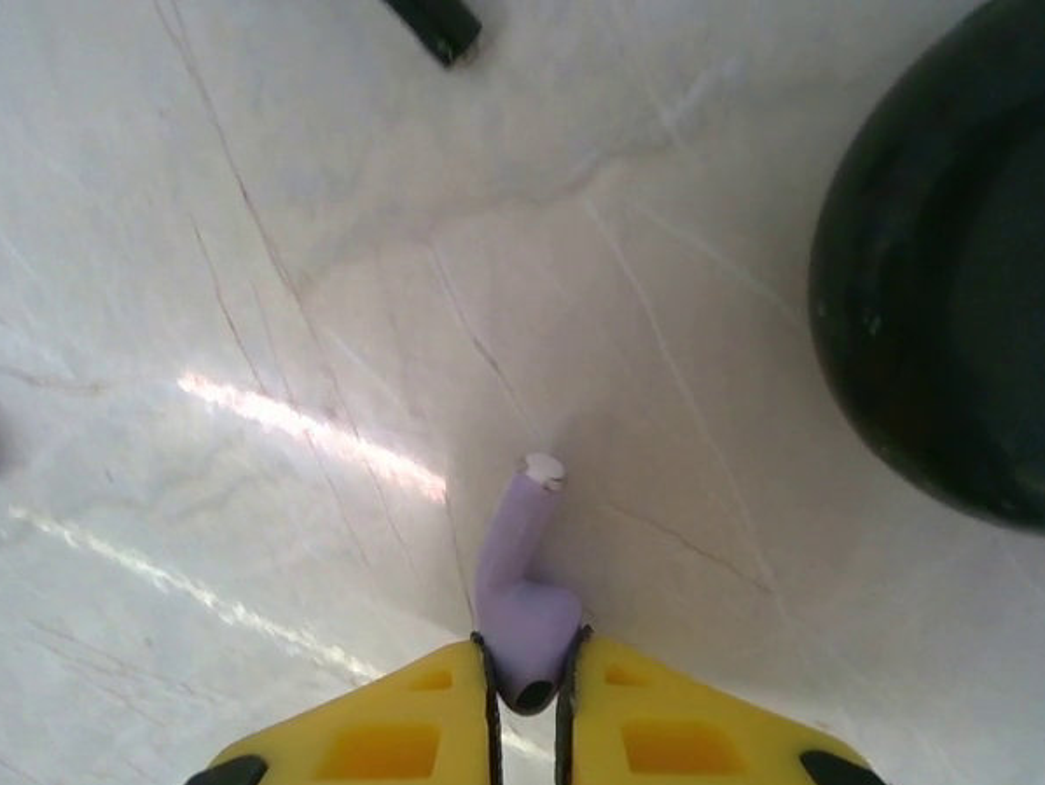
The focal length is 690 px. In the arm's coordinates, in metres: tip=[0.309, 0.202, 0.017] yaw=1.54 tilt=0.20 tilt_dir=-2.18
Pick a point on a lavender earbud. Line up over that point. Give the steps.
Lavender earbud: pixel (528, 619)
Going straight down, the gripper lands at: (528, 681)
Error right in the image ≈ 0.000 m
Error up in the image ≈ 0.011 m
Image right, in the arm's axes = (cos(yaw), sin(yaw)) = (cos(1.54), sin(1.54)) = (0.031, 1.000)
Image up, in the arm's axes = (-sin(yaw), cos(yaw)) = (-1.000, 0.031)
Move = error right * image right + error up * image up = 0.000 * (0.031, 1.000) + 0.011 * (-1.000, 0.031) = (-0.011, 0.000) m
Target = tip + move = (0.309, 0.202) + (-0.011, 0.000) = (0.298, 0.202) m
Length of the move = sqrt((-0.011)^2 + 0.000^2) = 0.011 m
Lined up before the move (within 0.02 m)? 0.011 < 0.02, so yes
